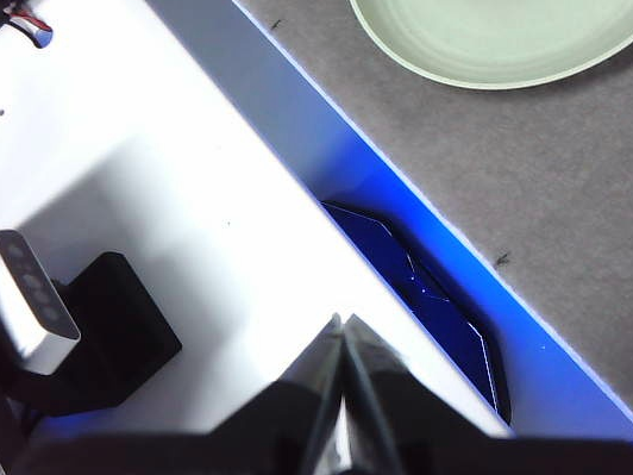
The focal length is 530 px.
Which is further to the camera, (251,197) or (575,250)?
(251,197)

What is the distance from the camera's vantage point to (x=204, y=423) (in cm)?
35.1

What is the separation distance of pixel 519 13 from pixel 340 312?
20.8 centimetres

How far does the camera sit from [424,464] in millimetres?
62

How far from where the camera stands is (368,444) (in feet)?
0.31

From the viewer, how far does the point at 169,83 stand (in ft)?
1.29

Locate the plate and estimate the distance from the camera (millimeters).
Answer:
(527, 25), 309 millimeters

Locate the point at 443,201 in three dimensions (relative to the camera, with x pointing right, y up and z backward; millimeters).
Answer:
(75, 21, -314)

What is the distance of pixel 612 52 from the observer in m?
0.28

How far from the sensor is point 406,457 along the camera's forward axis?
2.77 inches

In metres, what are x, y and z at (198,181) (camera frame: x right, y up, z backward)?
(-0.081, 0.039, -0.372)

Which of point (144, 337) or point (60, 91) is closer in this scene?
point (144, 337)

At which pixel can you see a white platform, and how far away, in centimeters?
(133, 180), 39.1 centimeters

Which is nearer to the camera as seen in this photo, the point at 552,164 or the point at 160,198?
the point at 552,164

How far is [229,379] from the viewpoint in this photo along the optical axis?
1.139 ft

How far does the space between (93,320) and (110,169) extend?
0.11m

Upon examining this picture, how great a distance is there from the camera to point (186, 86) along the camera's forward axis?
38.9 cm

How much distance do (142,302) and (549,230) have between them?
0.26 metres

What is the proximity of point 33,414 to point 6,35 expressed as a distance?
12.03 inches
